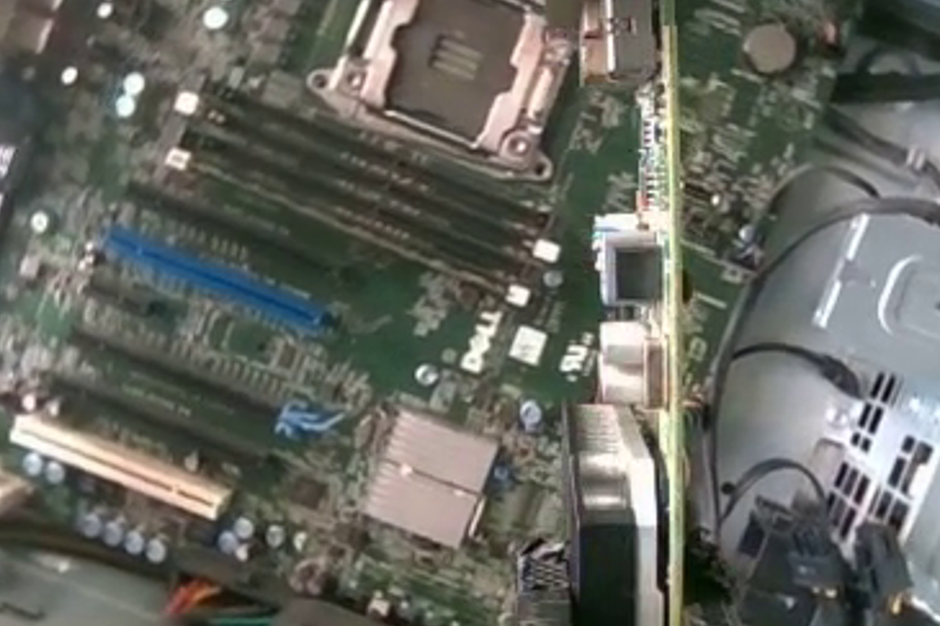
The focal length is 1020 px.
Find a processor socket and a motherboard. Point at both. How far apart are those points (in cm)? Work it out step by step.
Processor socket: at (454, 65), depth ≈ 40.1 cm
Motherboard: at (287, 331), depth ≈ 40.4 cm
Difference across the image ≈ 12.5 cm
Depth difference = 40.4 - 40.1 = 0.3 cm
Total distance = √(difference across the image² + depth difference²) = √(12.5² + 0.3²) = 12.5 cm
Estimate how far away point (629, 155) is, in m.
0.406
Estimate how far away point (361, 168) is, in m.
0.400
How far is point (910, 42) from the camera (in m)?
0.421
